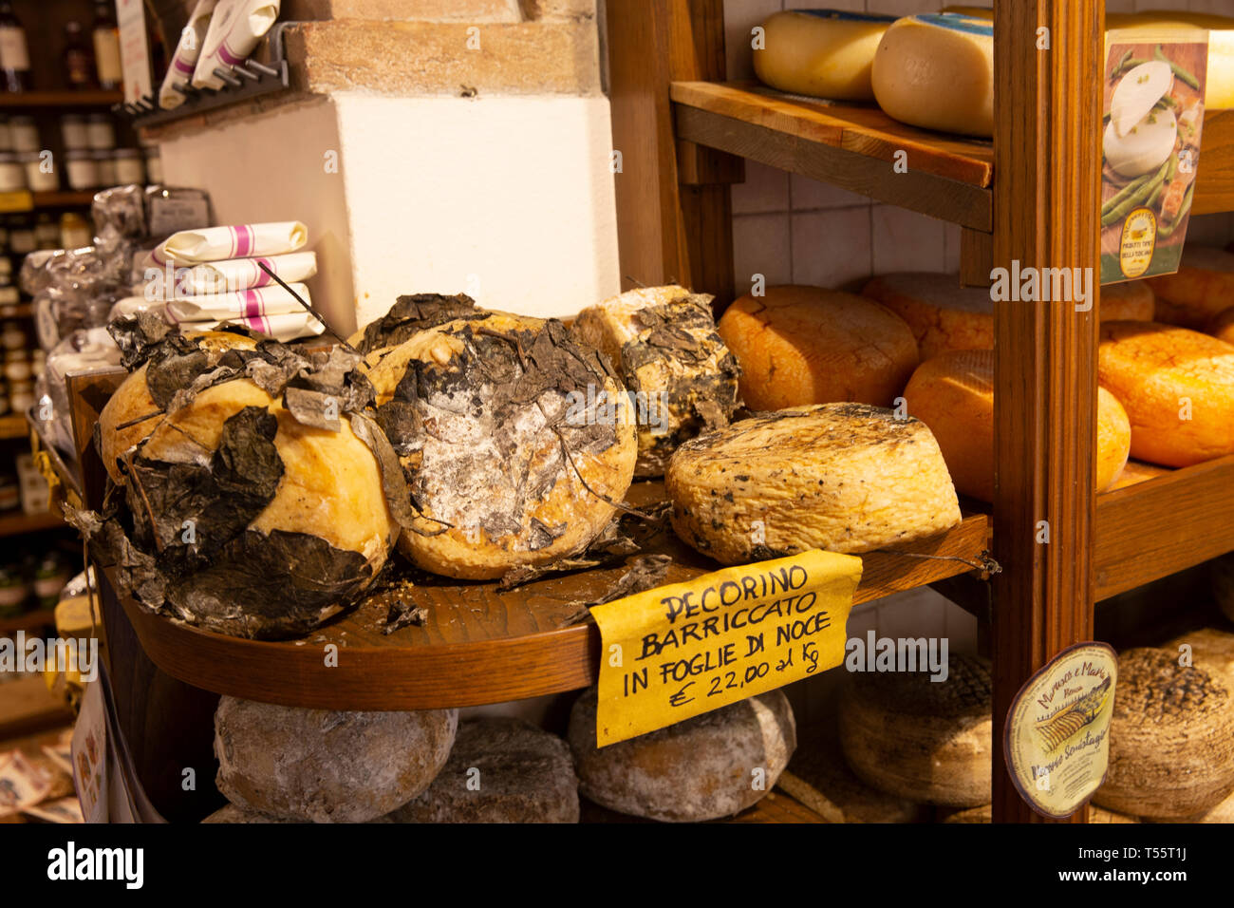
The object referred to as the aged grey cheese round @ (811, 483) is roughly 193 mm long.
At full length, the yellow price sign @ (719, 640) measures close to 187 mm.
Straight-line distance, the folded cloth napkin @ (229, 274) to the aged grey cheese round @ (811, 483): 531 mm.
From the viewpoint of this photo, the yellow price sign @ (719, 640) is 975 mm away.
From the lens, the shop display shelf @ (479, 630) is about 923 mm away.
